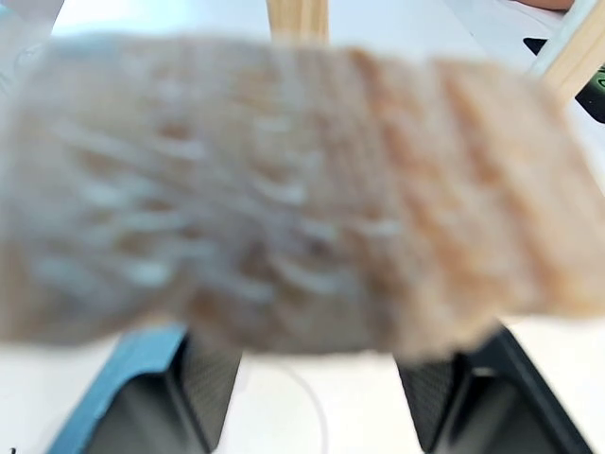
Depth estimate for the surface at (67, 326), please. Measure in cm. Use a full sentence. The depth of the surface at (67, 326) is 6.5 cm.
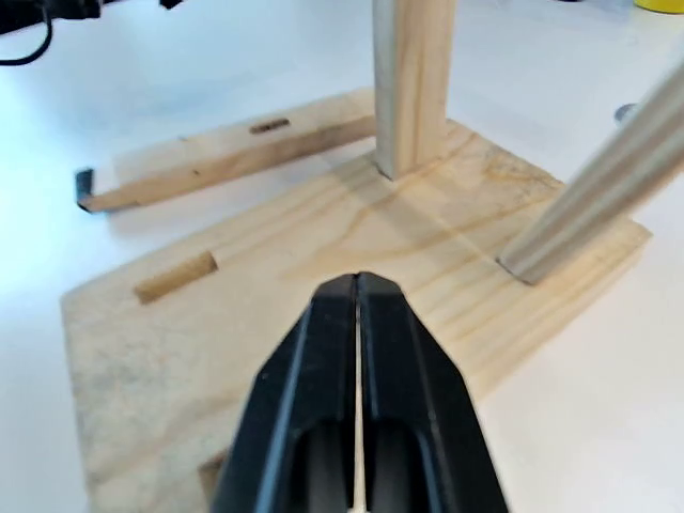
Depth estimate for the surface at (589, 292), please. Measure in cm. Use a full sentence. The depth of the surface at (589, 292) is 14.0 cm.
